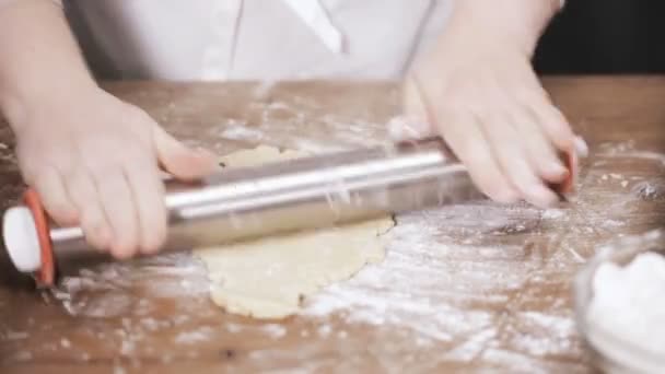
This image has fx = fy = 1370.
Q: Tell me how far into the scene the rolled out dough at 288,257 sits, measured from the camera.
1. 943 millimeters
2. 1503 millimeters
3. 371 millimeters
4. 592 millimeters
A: 1
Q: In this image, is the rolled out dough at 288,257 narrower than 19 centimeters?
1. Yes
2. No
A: 1
